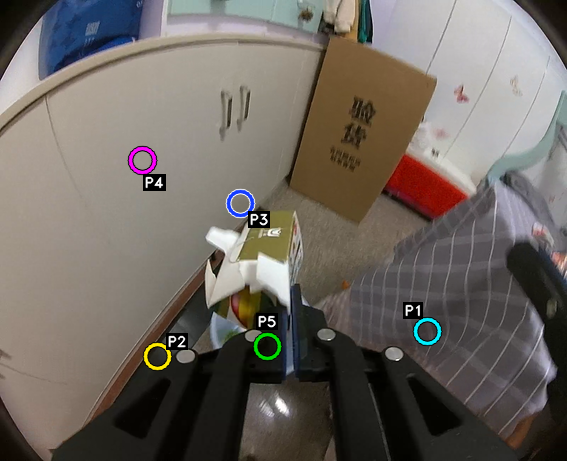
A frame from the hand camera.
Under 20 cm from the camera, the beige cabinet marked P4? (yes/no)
no
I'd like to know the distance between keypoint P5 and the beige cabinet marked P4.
about 37.3 cm
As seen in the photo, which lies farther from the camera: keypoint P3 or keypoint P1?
keypoint P3
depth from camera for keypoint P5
about 7.3 cm
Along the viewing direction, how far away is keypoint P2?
about 57.7 cm
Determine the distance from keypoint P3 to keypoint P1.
about 69.7 cm
